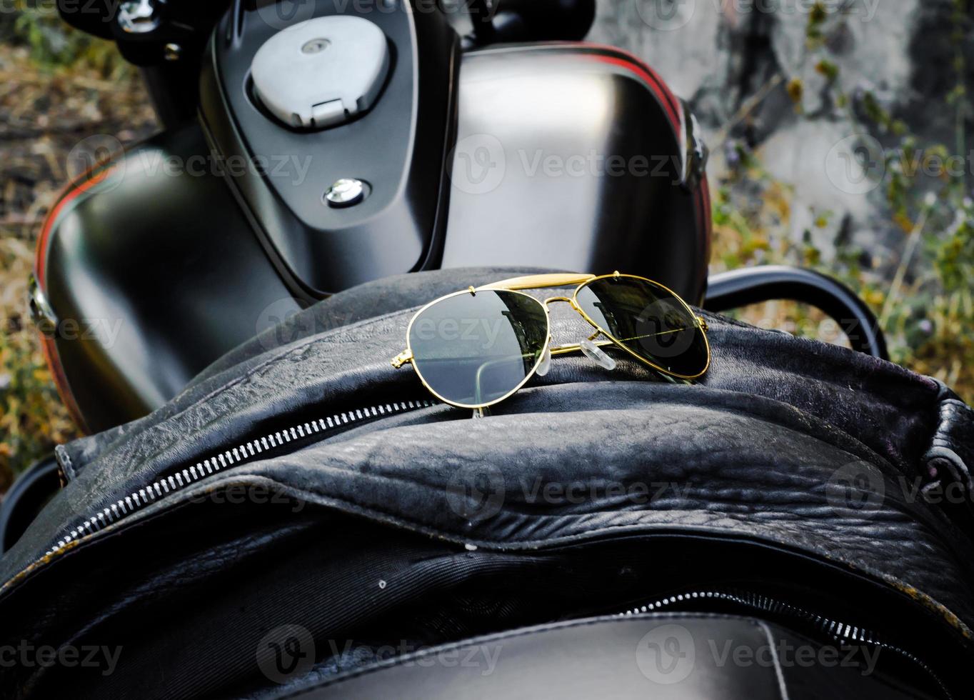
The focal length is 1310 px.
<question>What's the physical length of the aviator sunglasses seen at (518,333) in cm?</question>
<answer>13.2 cm</answer>
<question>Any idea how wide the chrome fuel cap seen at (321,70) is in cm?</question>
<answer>7.6 cm</answer>
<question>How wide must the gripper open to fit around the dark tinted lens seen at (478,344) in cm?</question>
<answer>5.8 cm</answer>
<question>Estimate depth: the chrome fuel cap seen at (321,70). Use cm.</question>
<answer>71.4 cm</answer>
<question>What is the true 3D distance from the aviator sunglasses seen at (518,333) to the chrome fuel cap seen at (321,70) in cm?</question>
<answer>24.4 cm</answer>
